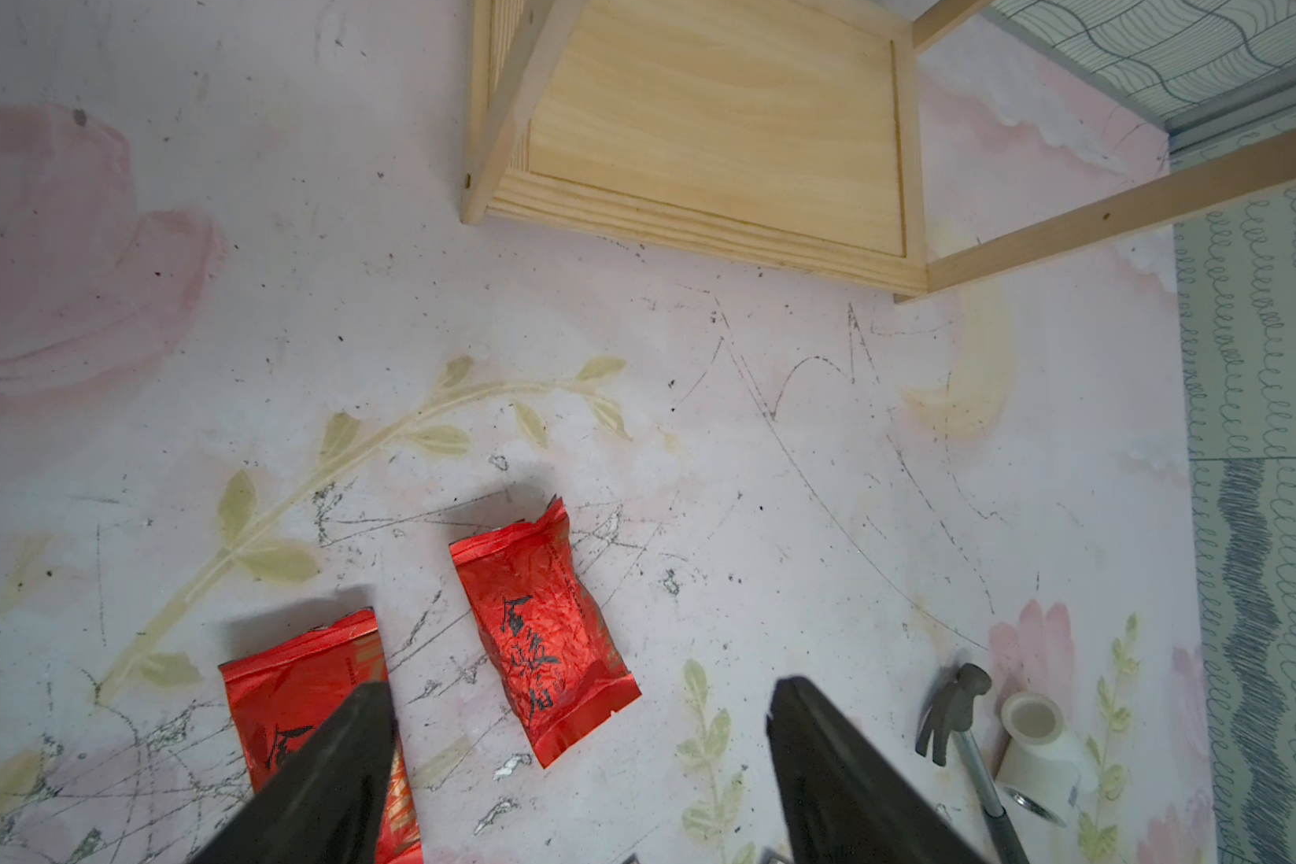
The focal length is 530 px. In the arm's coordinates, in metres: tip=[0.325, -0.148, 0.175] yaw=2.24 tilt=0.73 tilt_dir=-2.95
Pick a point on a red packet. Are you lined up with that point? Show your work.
Red packet: at (569, 683)
Going straight down, the gripper lands at: (449, 586)
Gap right in the image ≈ 0.048 m
Gap up in the image ≈ -0.037 m
Image right, in the arm's axes = (cos(yaw), sin(yaw)) = (cos(2.24), sin(2.24)) = (-0.620, 0.784)
Image up, in the arm's axes = (-sin(yaw), cos(yaw)) = (-0.784, -0.620)
Move = gap right × image right + gap up × image up = 0.048 × (-0.620, 0.784) + (-0.037) × (-0.784, -0.620) = (-0.001, 0.061) m
Goal = tip + move = (0.325, -0.148) + (-0.001, 0.061) = (0.324, -0.087) m
Length of the move = √((-0.001)² + 0.061²) = 0.061 m
Lined up (within 0.02 m)? 0.061 ≥ 0.02, so no
